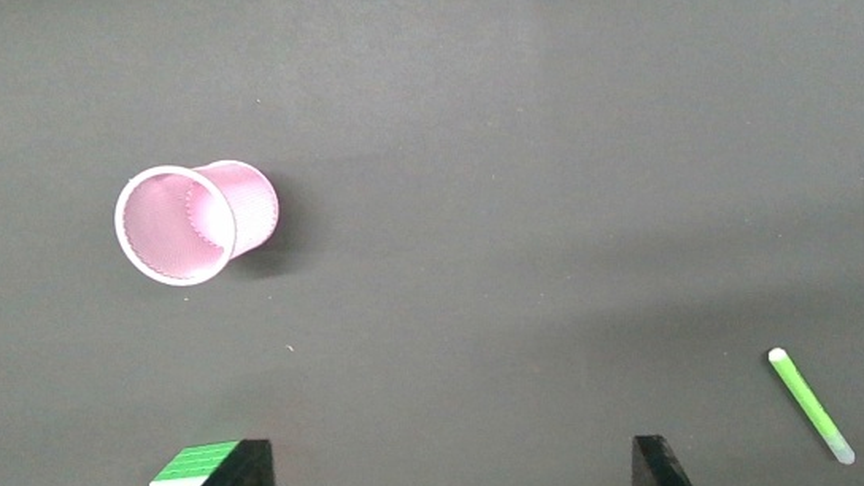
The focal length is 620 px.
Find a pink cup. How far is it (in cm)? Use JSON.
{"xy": [183, 221], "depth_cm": 49.8}
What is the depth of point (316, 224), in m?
0.543
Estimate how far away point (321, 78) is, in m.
0.517
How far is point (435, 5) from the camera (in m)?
0.501
